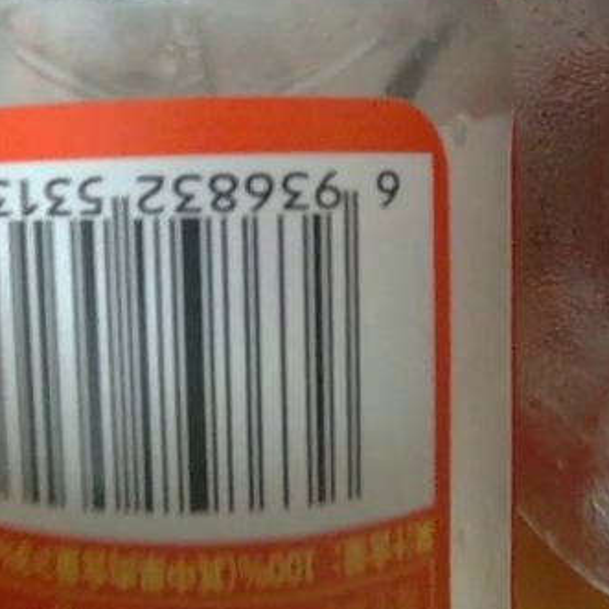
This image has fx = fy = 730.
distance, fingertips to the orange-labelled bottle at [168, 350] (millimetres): 55
